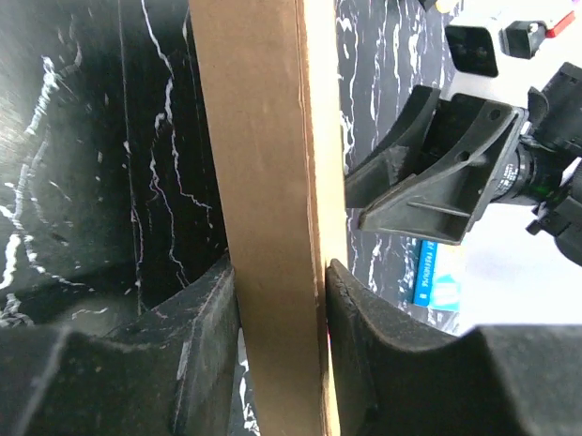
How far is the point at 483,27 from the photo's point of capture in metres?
0.249

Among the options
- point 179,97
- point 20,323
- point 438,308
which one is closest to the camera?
point 20,323

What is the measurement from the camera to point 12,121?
11.9 centimetres

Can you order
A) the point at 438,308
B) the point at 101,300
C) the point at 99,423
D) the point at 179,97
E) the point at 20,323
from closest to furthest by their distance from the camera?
the point at 99,423
the point at 20,323
the point at 101,300
the point at 179,97
the point at 438,308

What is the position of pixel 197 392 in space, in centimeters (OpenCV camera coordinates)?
(-1.8, 3.4, 7.2)

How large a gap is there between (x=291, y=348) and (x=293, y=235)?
0.138 feet

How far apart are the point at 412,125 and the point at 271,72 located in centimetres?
21.7

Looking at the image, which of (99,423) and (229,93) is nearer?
(99,423)

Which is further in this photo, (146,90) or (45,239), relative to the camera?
(146,90)

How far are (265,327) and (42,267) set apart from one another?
0.082 m

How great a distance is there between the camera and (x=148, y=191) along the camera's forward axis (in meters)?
0.162

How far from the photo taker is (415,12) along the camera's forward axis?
1.354 feet

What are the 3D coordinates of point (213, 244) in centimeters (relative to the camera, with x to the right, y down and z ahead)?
(-4.1, 1.4, 19.5)

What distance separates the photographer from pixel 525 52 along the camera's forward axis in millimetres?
249

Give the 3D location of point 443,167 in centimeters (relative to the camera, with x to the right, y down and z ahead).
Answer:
(9.4, -3.1, 22.8)

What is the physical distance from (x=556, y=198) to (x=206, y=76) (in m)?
0.321

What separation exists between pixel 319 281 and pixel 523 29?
9.39 inches

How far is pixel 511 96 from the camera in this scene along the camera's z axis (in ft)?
0.853

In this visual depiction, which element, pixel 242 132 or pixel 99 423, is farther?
pixel 242 132

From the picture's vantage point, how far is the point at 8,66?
11.7 centimetres

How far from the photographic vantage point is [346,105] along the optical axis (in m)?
0.302

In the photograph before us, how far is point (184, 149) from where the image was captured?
0.575ft

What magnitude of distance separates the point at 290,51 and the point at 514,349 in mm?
83
